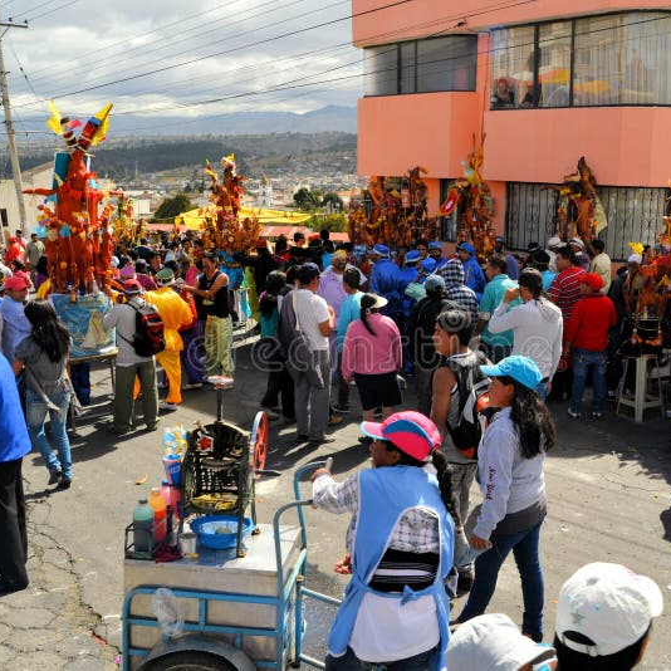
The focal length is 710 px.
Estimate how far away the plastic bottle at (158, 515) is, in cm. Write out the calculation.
Endpoints: (154, 488), (163, 539)
Real size ~ 26.7 cm
Size in pixels = sqrt((163 - 154)**2 + (539 - 488)**2) = 52 px
Depth = focal length * real size / size in pixels = 710 * 26.7 / 52 = 364.6 cm
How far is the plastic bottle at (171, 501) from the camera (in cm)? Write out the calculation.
Endpoints: (162, 480), (178, 517)
Real size ~ 21.7 cm
Size in pixels = sqrt((178 - 162)**2 + (517 - 480)**2) = 40 px
Depth = focal length * real size / size in pixels = 710 * 21.7 / 40 = 385.2 cm
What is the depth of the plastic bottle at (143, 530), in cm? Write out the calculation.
Endpoints: (143, 499), (143, 553)
Real size ~ 26.9 cm
Size in pixels = 553 - 499 = 54 px
Depth = focal length * real size / size in pixels = 710 * 26.9 / 54 = 353.7 cm
